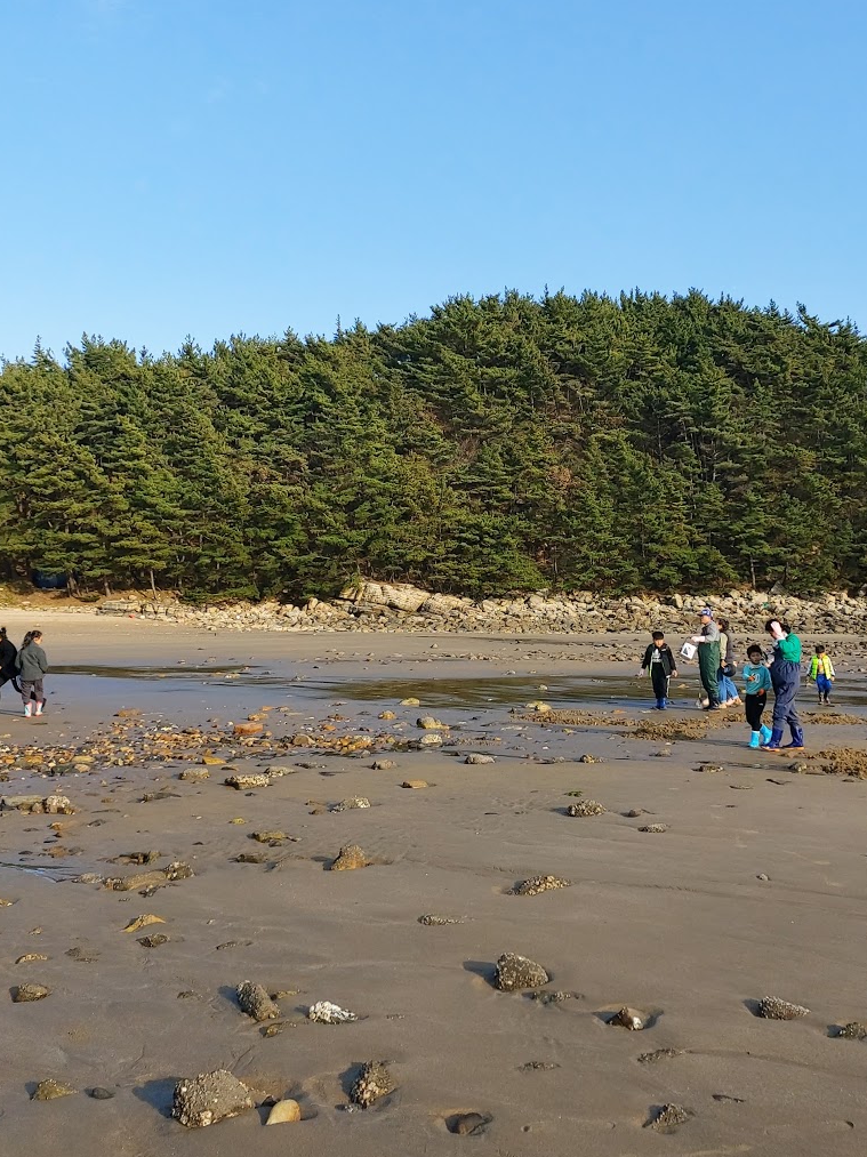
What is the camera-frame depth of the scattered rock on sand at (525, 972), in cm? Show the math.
Opposite edges: (494, 976), (549, 976)
Real size across the line of sight: about 27.8 cm
Apparent size = 549 - 494 = 55 px
Focal length: about 1130 px
Depth = focal length * real size / apparent size = 1130 * 27.8 / 55 = 571.2 cm
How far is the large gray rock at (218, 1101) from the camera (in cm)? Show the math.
Opposite edges: (173, 1115), (252, 1090)
Real size across the line of sight: about 32.3 cm
Apparent size = sqrt((252 - 173)^2 + (1115 - 1090)^2) = 83 px
Depth = focal length * real size / apparent size = 1130 * 32.3 / 83 = 439.7 cm
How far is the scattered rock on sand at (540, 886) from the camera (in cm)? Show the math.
Opposite edges: (512, 891), (564, 879)
Real size across the line of sight: about 36.5 cm
Apparent size = sqrt((564 - 512)^2 + (891 - 879)^2) = 53 px
Depth = focal length * real size / apparent size = 1130 * 36.5 / 53 = 778.2 cm
